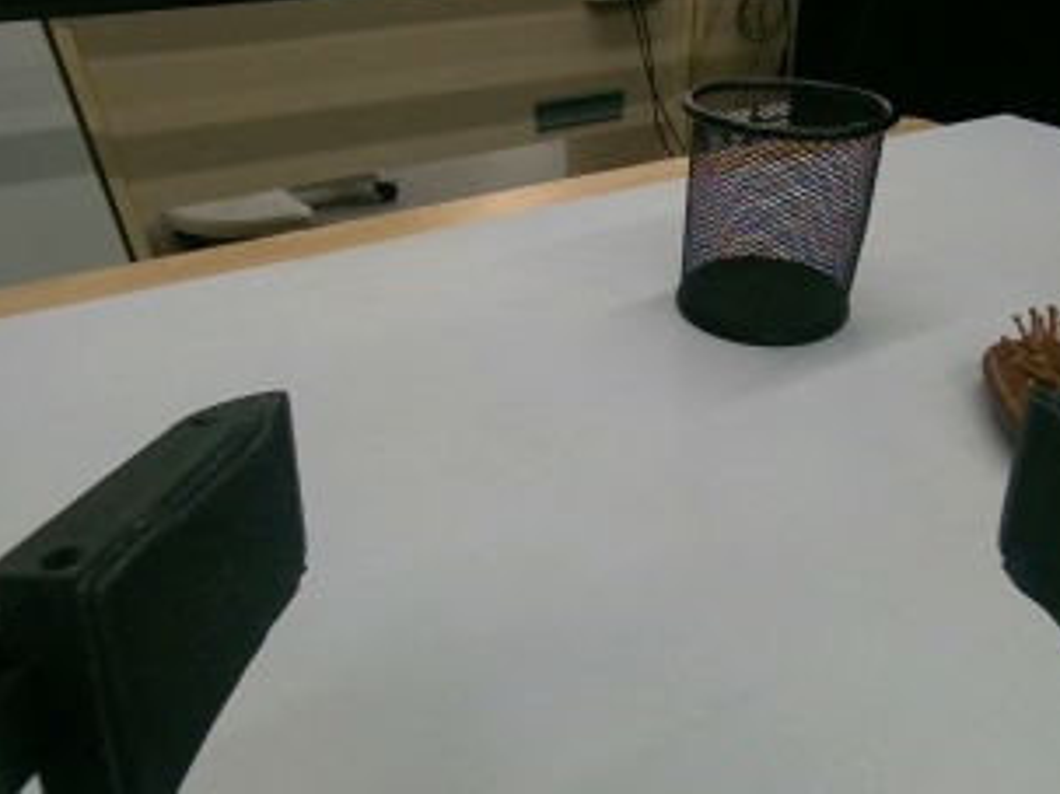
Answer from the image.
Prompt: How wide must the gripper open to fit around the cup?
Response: I'd put it at 0.077 m.

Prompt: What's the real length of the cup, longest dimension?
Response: About 0.126 m.

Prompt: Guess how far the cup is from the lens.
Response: It's 0.307 m away.

